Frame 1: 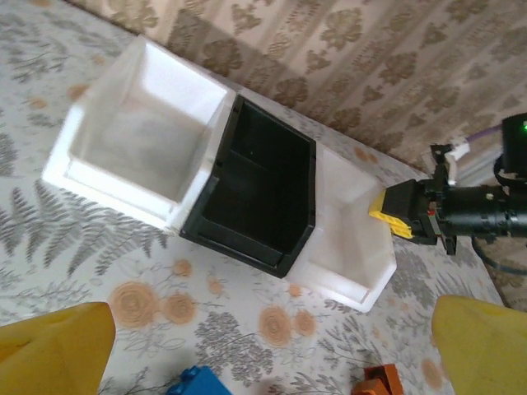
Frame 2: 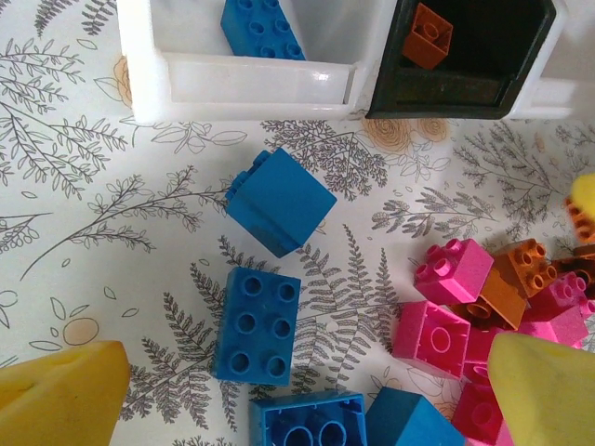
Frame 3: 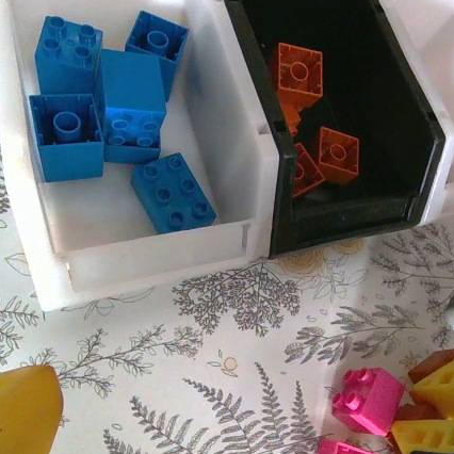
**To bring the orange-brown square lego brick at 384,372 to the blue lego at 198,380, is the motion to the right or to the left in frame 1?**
left

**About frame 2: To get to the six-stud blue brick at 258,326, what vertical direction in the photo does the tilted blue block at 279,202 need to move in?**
down

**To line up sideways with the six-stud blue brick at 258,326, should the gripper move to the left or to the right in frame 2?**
left

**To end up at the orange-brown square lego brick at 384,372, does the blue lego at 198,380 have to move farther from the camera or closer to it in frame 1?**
farther

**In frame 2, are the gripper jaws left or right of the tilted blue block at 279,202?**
right

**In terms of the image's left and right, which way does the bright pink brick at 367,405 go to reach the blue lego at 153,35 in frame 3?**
left

